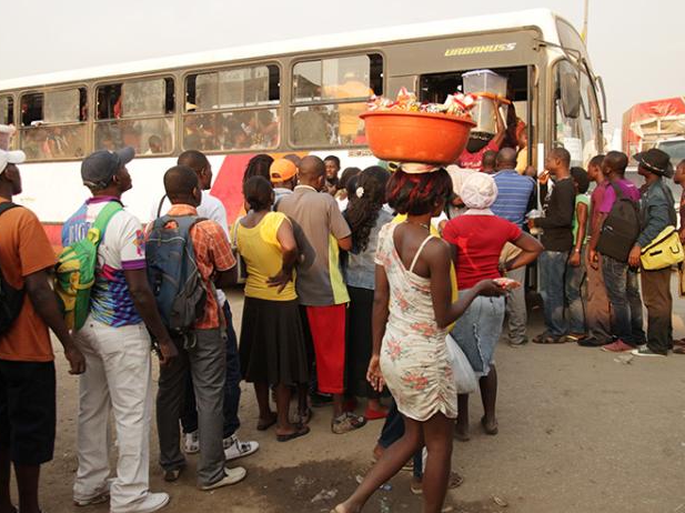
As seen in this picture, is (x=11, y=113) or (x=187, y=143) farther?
(x=11, y=113)

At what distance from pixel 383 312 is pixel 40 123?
1010 cm

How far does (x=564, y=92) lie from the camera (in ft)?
24.7

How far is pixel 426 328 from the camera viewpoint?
2914mm

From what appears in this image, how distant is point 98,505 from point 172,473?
43cm

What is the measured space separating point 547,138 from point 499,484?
15.3 feet

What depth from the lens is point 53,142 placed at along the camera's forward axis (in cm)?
1123

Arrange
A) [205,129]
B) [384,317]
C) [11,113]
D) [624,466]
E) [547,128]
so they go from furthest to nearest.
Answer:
[11,113] > [205,129] > [547,128] > [624,466] > [384,317]

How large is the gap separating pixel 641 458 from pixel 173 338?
2852 mm

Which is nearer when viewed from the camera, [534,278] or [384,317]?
[384,317]

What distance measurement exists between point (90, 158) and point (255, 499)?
2029mm

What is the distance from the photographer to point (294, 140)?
8848 mm

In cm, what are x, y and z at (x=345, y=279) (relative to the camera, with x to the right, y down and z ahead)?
(2, 17, 480)

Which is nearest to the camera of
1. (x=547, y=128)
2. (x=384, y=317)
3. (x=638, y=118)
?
(x=384, y=317)

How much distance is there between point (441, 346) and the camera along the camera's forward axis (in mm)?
2941

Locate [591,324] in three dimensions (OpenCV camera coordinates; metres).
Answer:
(2.57, 0.70, 6.81)

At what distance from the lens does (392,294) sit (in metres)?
3.04

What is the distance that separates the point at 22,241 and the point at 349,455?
2.32 m

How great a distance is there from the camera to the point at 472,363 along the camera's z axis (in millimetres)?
4073

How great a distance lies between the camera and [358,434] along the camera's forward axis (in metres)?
4.53

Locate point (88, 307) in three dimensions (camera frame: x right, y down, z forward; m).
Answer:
(-1.28, 0.25, 3.32)

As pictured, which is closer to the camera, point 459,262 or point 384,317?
point 384,317

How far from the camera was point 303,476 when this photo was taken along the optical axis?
391 centimetres
